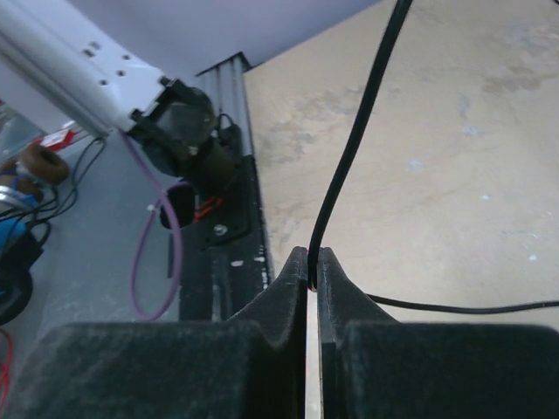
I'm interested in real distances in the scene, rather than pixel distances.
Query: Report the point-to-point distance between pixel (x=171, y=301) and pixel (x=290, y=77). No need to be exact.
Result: 37 centimeters
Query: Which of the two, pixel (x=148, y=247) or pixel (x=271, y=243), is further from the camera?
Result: pixel (x=148, y=247)
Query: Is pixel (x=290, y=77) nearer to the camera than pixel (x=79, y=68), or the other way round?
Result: pixel (x=79, y=68)
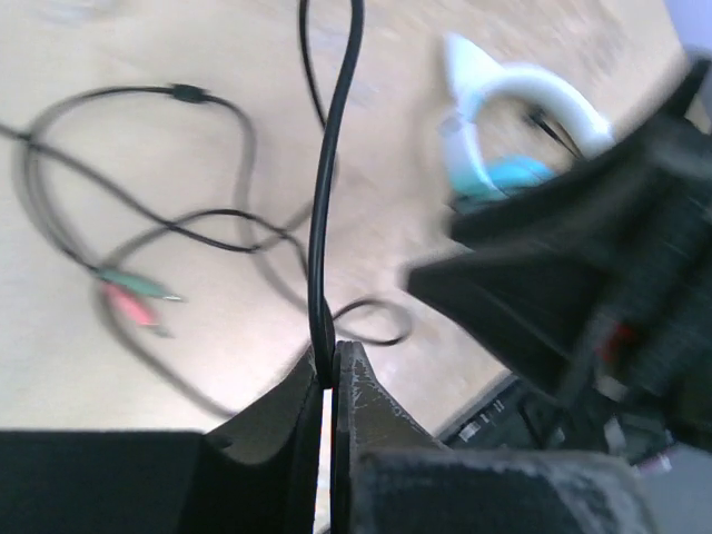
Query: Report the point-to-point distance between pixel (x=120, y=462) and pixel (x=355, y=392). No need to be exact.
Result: 7 centimeters
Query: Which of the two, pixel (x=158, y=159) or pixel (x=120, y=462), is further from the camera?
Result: pixel (x=158, y=159)
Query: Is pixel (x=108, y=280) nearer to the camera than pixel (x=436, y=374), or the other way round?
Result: pixel (x=108, y=280)
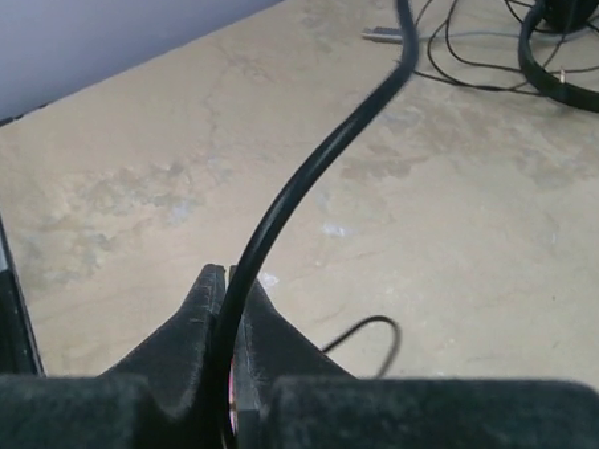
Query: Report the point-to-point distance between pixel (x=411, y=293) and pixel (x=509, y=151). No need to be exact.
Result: 16 centimeters
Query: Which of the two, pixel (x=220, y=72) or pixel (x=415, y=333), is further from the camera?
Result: pixel (x=220, y=72)
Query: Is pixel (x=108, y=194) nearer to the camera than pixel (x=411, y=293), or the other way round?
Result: pixel (x=411, y=293)
